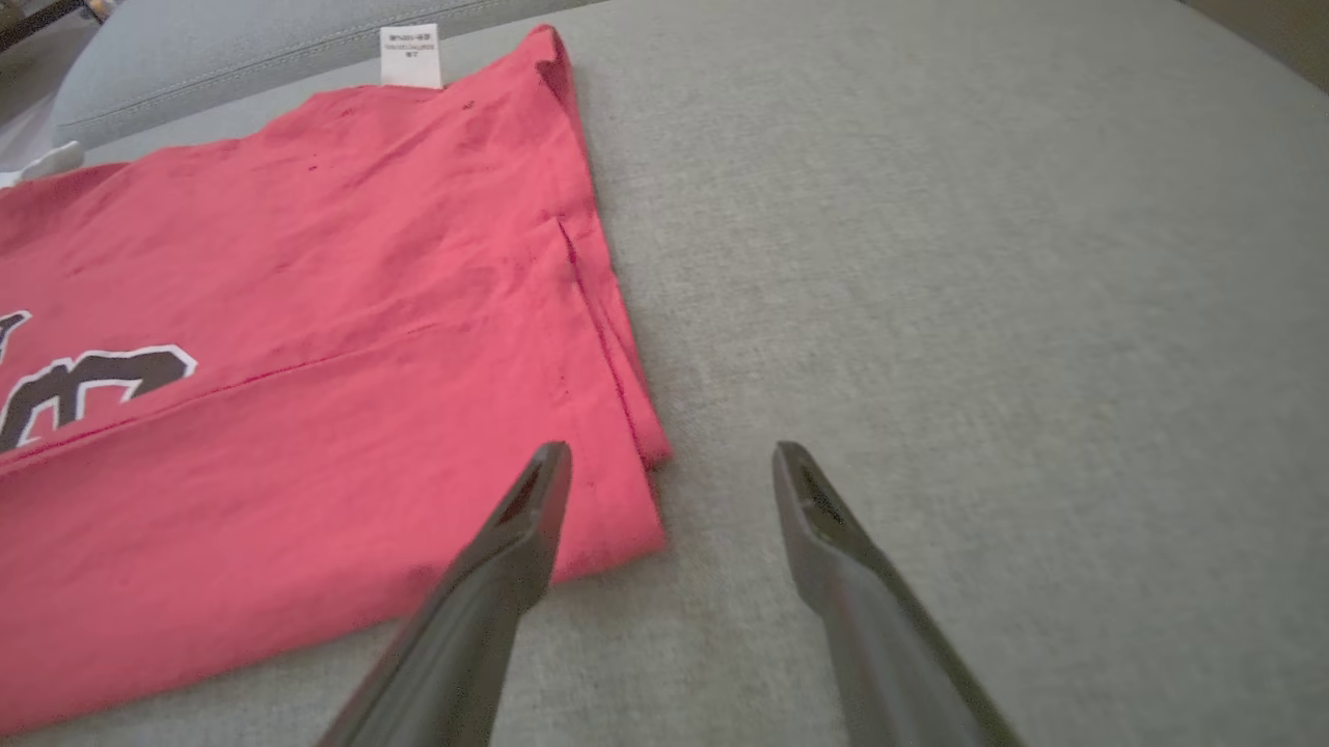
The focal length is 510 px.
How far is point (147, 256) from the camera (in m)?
0.20
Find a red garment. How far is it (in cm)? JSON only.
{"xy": [316, 325], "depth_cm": 16.1}
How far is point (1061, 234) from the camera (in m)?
0.16
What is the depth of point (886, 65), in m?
0.21
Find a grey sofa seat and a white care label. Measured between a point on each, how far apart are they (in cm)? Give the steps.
Grey sofa seat: pixel (961, 203), depth: about 16.7 cm
White care label: pixel (412, 68), depth: about 23.2 cm
Gap across the image: about 23.3 cm
Depth gap = 23.2 - 16.7 = 6.5 cm
Distance = sqrt(gap across the image^2 + depth gap^2) = sqrt(23.3^2 + 6.5^2) = 24.2 cm
